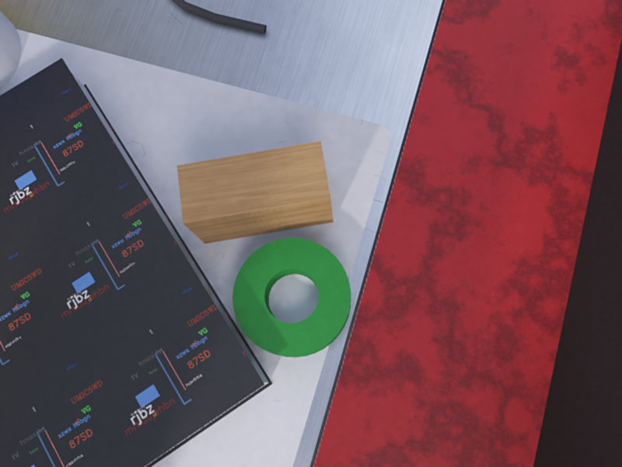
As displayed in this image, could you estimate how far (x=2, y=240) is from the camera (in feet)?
1.15

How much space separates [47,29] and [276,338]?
0.28m

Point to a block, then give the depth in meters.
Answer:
(255, 193), 0.330 meters

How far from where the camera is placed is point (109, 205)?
0.35 meters

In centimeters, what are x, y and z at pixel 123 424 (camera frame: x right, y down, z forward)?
(-10.2, 10.4, 32.1)

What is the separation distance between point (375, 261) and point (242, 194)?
2.486ft

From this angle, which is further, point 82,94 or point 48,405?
point 82,94

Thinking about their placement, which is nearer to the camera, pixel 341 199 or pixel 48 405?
pixel 48 405

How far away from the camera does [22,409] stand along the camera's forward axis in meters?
0.33

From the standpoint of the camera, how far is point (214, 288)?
0.37 metres

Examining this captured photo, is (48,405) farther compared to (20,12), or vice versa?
(20,12)

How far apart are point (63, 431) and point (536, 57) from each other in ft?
3.59

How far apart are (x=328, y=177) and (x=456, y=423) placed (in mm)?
745

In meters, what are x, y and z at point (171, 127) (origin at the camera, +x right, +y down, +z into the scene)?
(-0.095, -0.072, 0.399)

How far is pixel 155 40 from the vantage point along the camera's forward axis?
0.42m

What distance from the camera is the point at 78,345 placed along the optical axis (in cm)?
33.2

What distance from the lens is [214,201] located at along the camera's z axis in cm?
33.0

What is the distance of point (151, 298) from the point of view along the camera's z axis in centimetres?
33.6
